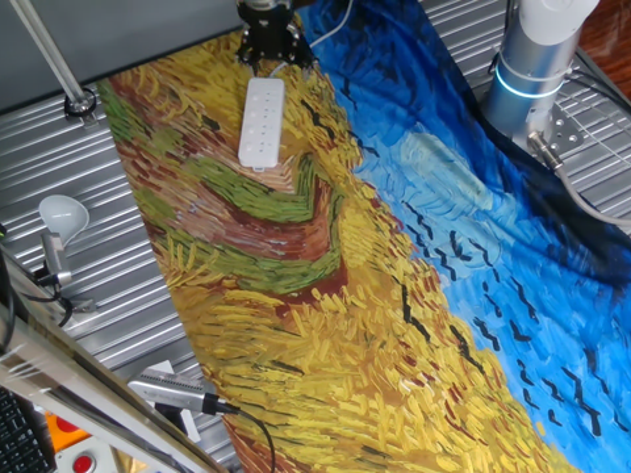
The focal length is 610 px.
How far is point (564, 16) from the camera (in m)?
0.915
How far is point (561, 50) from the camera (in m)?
0.987
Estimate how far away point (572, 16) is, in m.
0.912
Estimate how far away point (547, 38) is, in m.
0.964
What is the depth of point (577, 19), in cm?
91.7
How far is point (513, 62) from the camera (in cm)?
104.0
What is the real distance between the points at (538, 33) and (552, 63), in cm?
7.1
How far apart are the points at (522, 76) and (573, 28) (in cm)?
12.9
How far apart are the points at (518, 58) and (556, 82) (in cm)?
9.0
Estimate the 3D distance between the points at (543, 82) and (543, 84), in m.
0.007
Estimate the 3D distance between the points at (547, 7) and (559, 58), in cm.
11.6
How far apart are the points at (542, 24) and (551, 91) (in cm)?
16.4
